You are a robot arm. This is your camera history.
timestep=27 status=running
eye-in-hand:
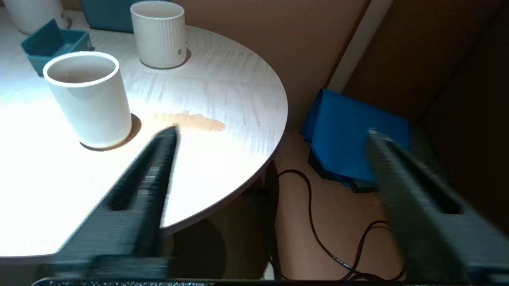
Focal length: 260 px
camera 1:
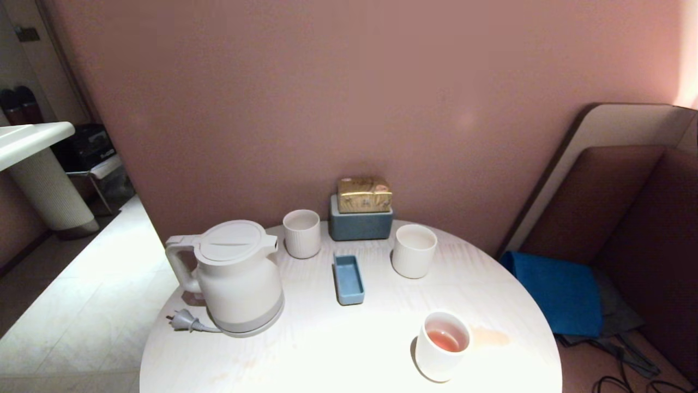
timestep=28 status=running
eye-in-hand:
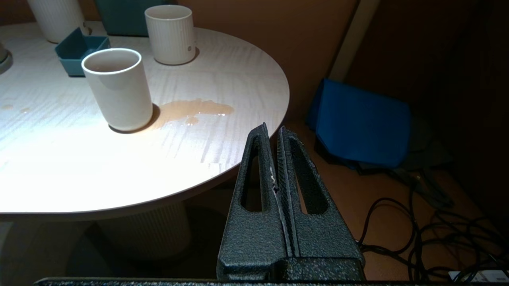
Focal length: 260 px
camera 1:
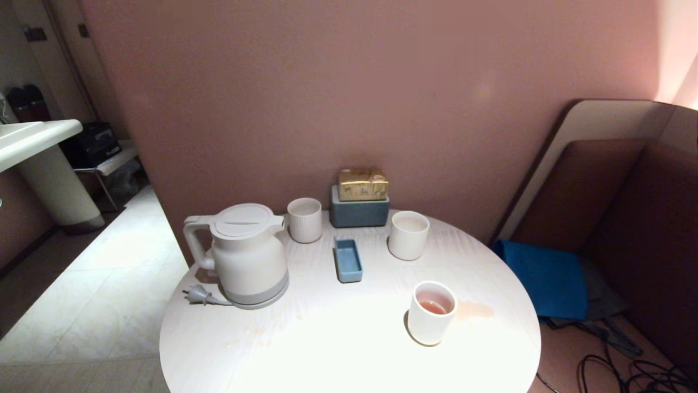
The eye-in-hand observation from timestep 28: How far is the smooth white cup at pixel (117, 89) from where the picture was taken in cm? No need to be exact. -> 32 centimeters
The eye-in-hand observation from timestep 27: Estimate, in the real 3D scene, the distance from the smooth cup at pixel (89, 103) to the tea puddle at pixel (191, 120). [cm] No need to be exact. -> 14 centimeters
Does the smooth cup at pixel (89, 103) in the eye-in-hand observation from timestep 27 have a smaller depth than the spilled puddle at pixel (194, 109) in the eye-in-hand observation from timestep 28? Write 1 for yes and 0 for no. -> 1
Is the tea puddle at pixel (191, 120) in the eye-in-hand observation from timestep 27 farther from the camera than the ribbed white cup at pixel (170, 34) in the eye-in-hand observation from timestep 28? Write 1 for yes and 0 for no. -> 0
